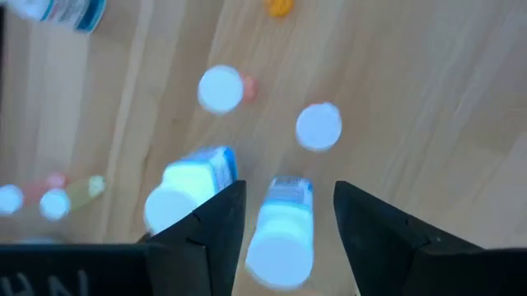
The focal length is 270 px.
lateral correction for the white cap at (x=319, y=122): Right
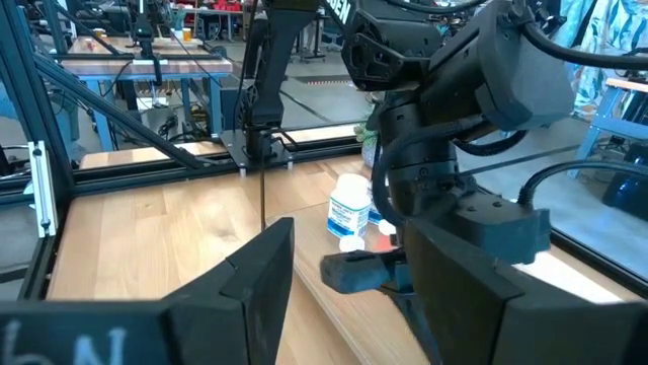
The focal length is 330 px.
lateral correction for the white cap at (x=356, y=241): Right
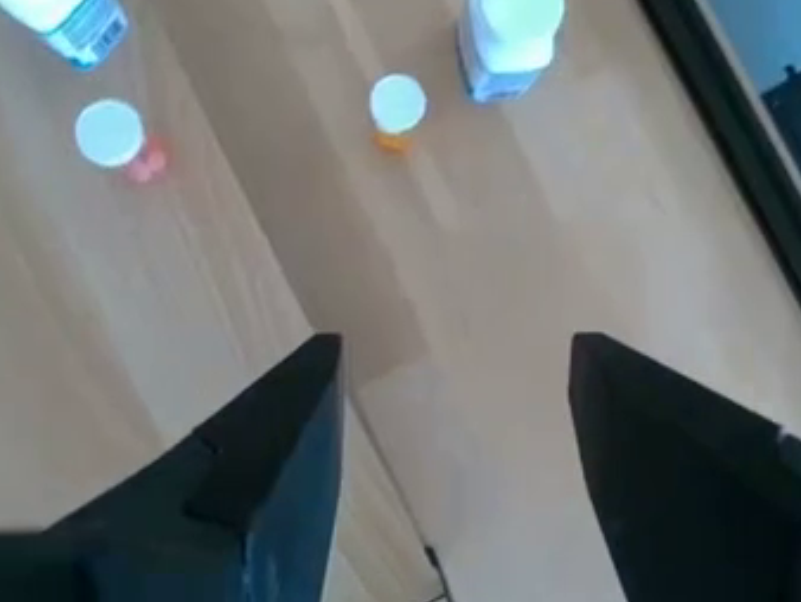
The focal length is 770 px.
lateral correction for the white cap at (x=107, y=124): Left
